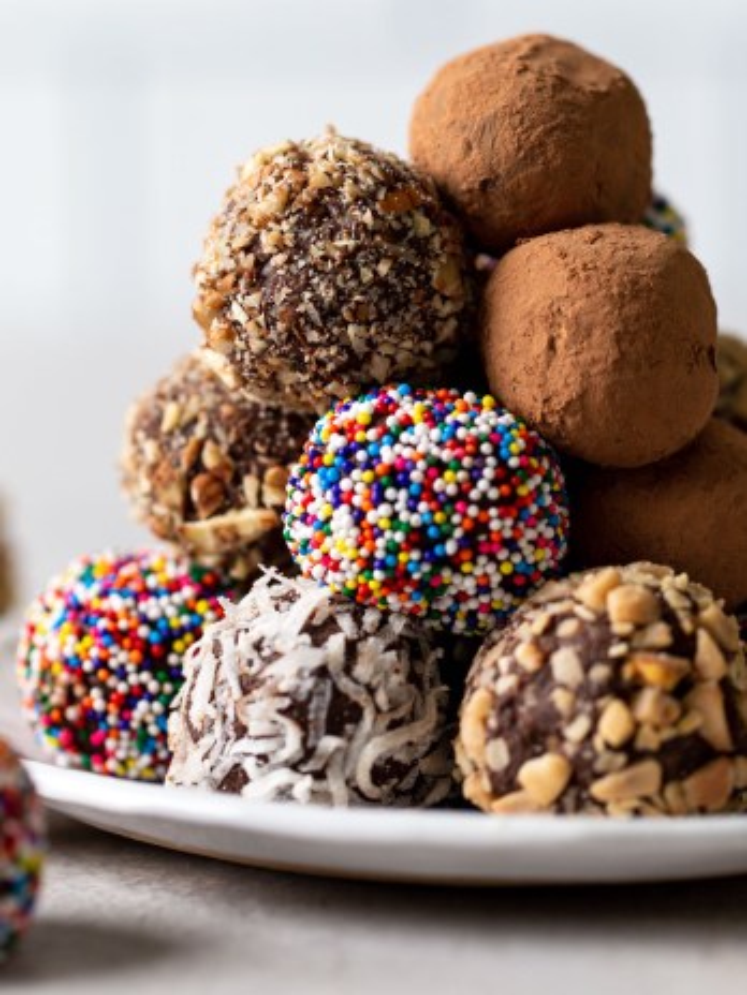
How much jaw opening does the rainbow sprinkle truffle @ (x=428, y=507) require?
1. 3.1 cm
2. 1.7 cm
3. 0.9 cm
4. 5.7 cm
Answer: 1
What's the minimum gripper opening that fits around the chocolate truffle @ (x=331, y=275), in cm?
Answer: 3.1 cm
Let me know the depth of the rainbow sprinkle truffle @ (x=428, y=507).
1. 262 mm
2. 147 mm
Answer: 1
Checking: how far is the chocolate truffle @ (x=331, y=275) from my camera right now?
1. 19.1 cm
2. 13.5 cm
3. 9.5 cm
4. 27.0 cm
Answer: 4
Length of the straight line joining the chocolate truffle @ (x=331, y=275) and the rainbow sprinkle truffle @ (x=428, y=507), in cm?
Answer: 2.9 cm
